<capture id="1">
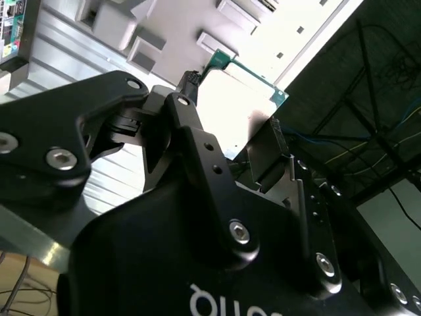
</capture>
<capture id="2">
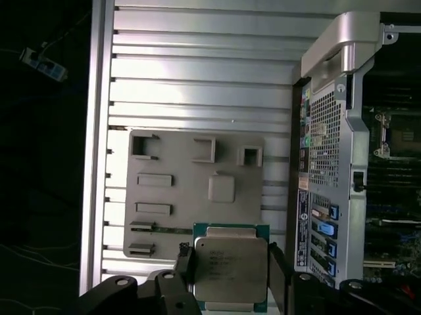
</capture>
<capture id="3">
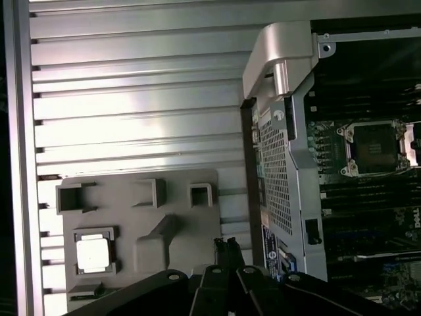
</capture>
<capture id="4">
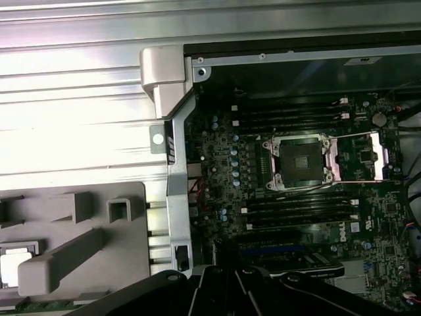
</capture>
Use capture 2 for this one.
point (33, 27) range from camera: 1246 millimetres
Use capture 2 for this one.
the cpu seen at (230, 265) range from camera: 152 millimetres
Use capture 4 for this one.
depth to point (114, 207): 336 millimetres
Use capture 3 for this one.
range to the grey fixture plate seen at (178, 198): 364 millimetres
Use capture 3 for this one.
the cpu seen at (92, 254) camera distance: 345 millimetres
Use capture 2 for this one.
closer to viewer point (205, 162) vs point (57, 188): point (205, 162)
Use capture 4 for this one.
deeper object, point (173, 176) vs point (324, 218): point (324, 218)
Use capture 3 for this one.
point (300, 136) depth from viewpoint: 219 millimetres
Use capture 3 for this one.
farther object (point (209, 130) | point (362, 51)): point (209, 130)
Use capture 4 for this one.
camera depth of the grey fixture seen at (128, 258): 363 millimetres
